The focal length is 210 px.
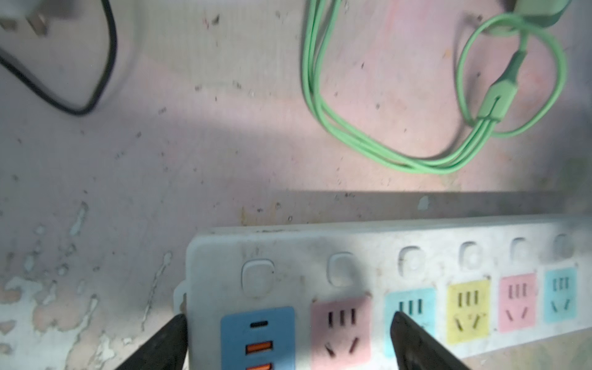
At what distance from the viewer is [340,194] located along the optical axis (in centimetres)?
13.7

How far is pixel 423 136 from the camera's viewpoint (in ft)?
0.498

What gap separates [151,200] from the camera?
111 millimetres

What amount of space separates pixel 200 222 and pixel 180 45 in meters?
0.091

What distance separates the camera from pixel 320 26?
132mm

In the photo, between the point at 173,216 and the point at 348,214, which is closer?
the point at 173,216

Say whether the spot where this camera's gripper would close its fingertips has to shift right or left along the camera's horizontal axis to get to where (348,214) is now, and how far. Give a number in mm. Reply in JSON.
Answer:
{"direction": "right", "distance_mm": 41}

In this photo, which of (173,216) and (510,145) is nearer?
(173,216)

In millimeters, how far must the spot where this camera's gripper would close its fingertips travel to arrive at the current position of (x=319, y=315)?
18

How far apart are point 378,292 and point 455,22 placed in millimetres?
193

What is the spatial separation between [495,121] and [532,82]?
83 mm

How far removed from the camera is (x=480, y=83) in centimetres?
16.3

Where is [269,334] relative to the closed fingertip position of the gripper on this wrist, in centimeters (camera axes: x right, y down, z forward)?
(-0.8, 0.6, 0.3)

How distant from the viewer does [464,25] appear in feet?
0.517

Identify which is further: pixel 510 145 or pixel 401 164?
pixel 510 145

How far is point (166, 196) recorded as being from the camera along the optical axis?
11.3 centimetres

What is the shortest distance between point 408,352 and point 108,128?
166mm

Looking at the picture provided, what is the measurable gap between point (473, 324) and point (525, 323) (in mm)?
45

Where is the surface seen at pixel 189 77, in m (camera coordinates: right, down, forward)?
(-0.054, -0.065, 0.114)

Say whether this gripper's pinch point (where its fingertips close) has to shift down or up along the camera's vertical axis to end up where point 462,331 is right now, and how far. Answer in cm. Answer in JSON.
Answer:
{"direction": "down", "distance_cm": 2.1}

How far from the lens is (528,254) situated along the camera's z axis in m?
0.135

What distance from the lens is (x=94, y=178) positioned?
10.5cm

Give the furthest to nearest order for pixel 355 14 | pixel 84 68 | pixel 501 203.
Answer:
1. pixel 501 203
2. pixel 355 14
3. pixel 84 68

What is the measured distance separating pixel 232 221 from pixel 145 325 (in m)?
0.069

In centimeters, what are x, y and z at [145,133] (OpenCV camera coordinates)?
(-7.6, -3.4, 11.0)

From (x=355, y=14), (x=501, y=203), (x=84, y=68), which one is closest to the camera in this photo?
(x=84, y=68)

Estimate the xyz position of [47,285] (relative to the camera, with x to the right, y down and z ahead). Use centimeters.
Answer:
(-11.9, 3.8, 10.2)
